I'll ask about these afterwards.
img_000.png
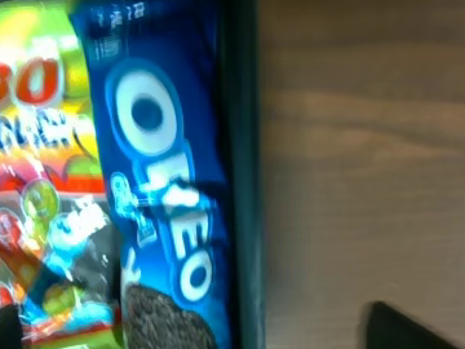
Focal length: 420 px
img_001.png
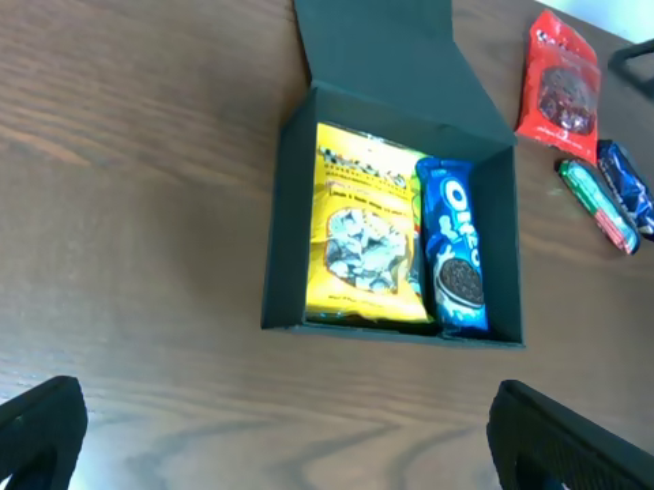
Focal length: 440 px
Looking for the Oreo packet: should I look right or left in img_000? left
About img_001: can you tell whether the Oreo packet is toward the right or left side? right
